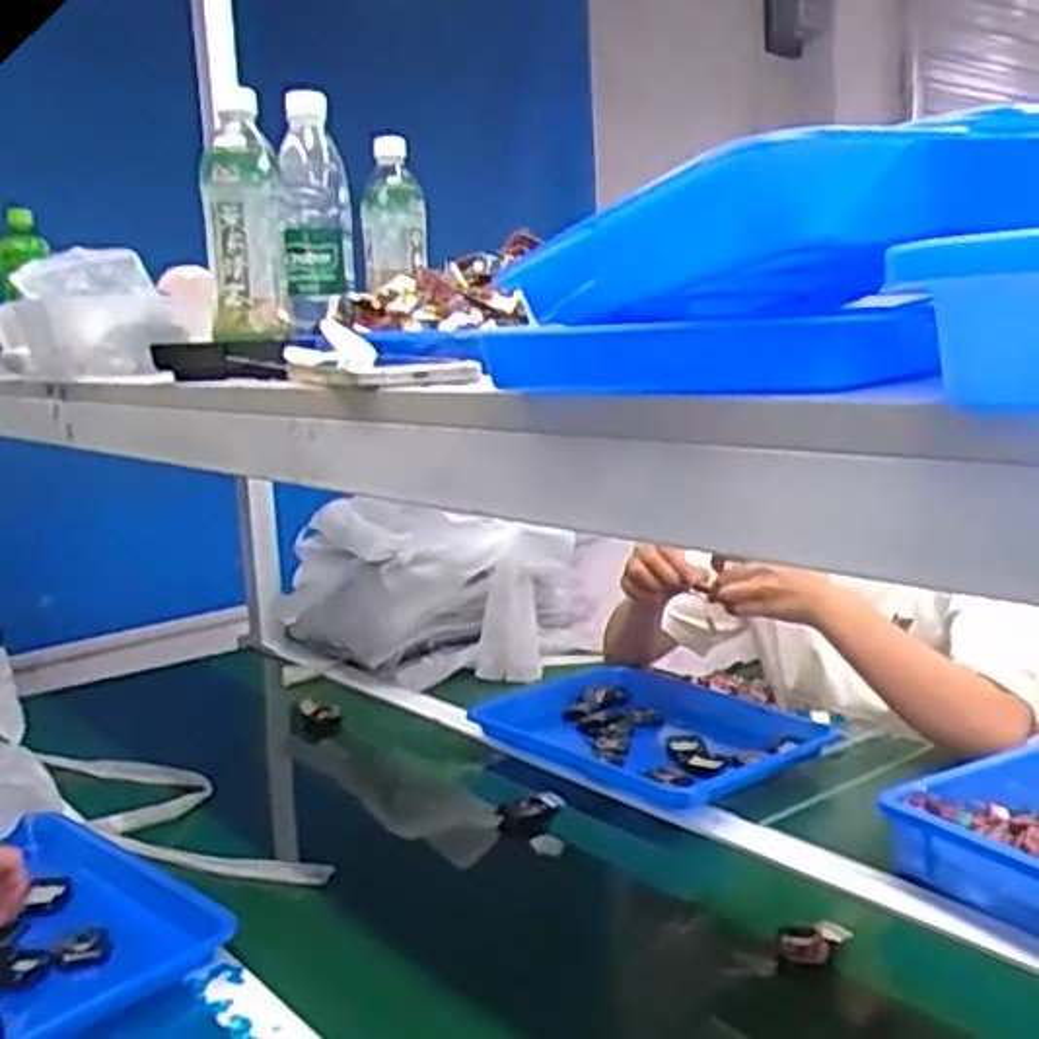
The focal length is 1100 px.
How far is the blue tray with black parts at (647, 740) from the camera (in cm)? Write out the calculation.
Edges: (469, 712), (838, 738)
True span ≈ 40.0 cm
Apparent span = √((838 - 469)² + (738 - 712)²) = 370 px
Distance from the camera = focal length × true span / apparent span = 1100 × 40.0 / 370 = 118.9 cm
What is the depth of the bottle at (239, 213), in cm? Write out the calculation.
Edges: (231, 88), (254, 340)
True span ≈ 20.3 cm
Apparent span = √((254 - 231)² + (340 - 88)²) = 253 px
Distance from the camera = focal length × true span / apparent span = 1100 × 20.3 / 253 = 88.3 cm
